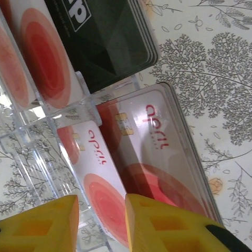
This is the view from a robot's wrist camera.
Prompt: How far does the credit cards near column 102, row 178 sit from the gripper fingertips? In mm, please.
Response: About 17 mm.

